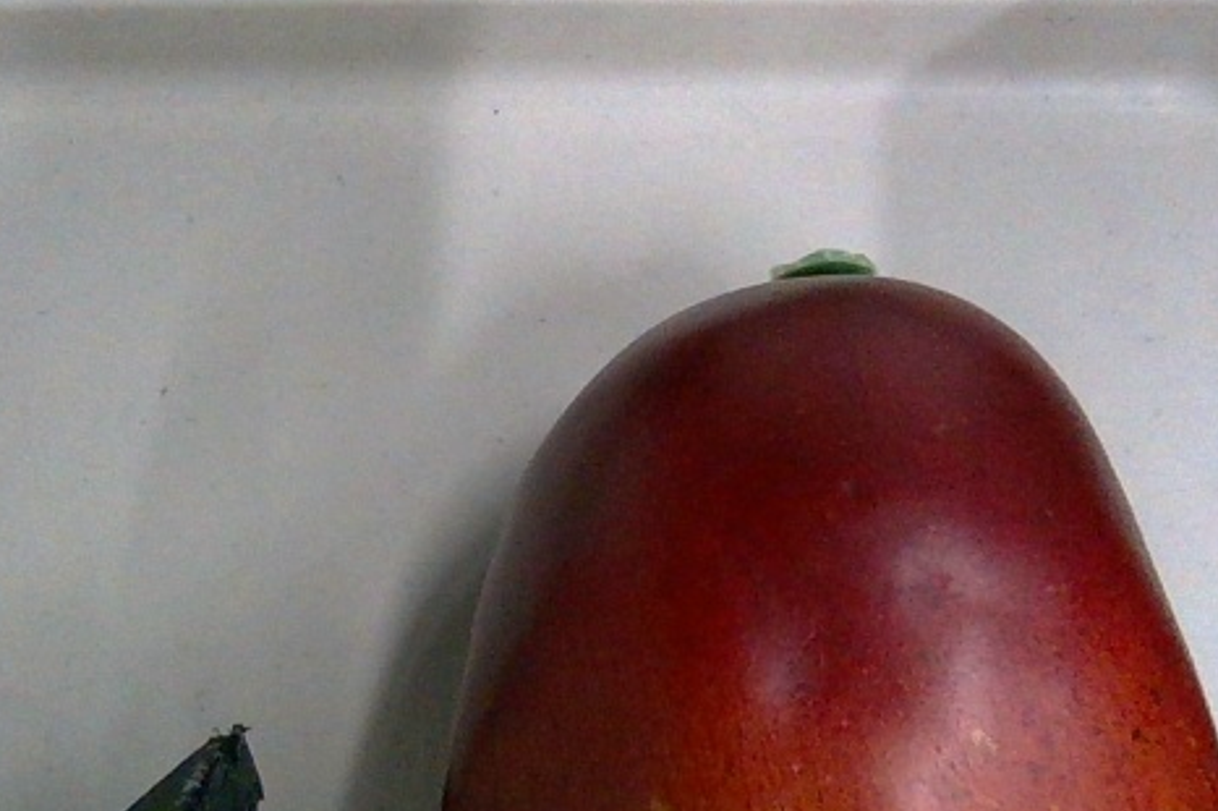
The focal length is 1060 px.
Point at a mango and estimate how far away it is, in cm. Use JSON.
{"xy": [861, 739], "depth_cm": 6.6}
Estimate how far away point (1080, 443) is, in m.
0.08
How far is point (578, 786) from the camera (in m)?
0.07
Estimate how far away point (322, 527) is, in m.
0.12
